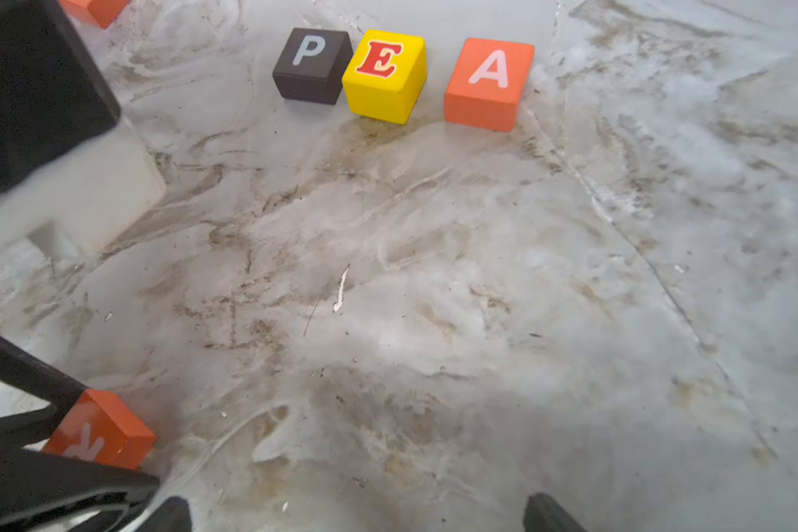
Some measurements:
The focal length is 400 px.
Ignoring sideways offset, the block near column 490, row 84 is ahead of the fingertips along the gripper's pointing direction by 11.5 centimeters.
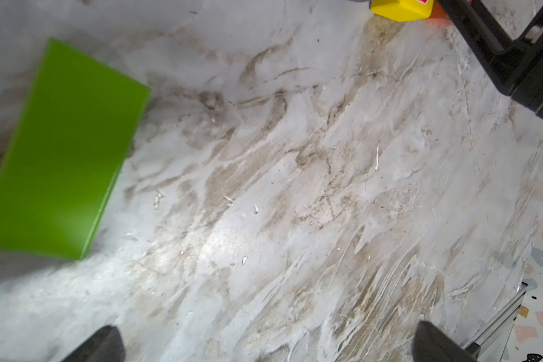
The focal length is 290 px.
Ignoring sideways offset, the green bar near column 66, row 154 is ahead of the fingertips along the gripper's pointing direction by 1.9 centimeters.
